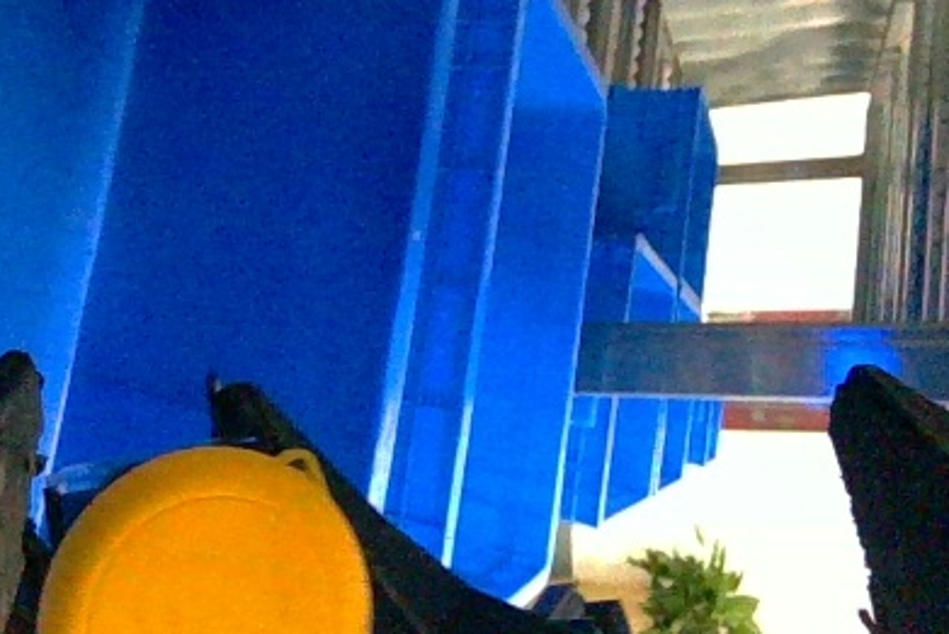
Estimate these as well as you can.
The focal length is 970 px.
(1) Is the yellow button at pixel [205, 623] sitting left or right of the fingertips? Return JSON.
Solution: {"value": "left"}
